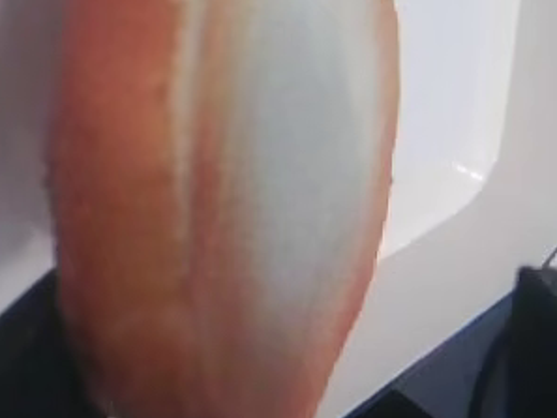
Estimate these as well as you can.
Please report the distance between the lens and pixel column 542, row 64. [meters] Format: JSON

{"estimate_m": 0.23}

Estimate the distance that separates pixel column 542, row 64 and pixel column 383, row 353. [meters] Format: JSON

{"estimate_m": 0.08}

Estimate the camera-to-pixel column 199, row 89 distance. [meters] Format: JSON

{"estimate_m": 0.09}

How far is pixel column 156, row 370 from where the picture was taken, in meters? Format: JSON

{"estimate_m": 0.10}

